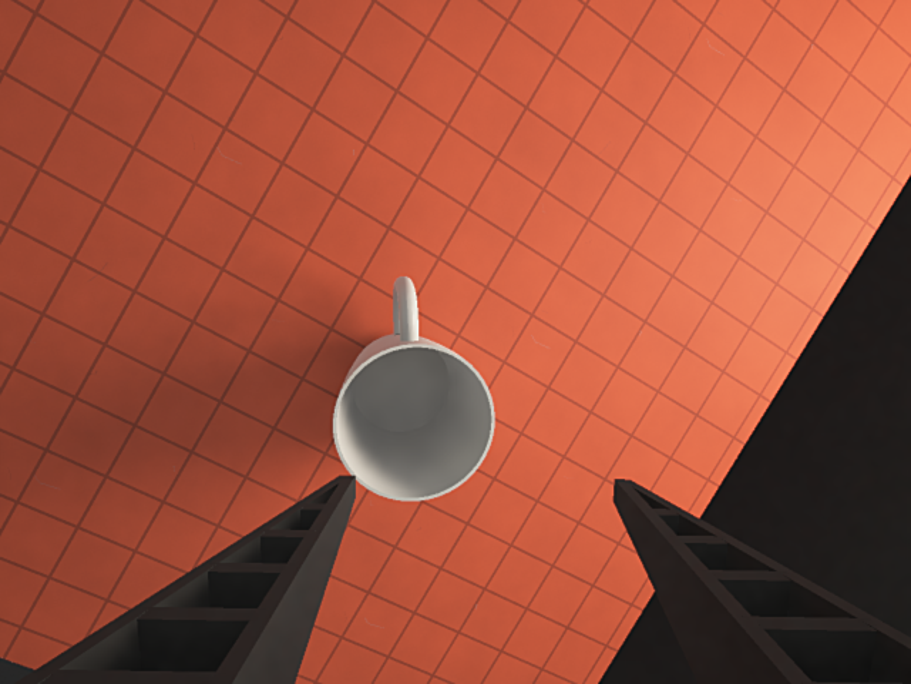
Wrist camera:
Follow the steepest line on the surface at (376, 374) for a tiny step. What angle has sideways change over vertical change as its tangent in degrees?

90

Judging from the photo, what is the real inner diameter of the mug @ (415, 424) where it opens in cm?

8.2

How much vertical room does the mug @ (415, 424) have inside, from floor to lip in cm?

9.5

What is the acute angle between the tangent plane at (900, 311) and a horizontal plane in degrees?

90

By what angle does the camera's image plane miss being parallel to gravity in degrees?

77

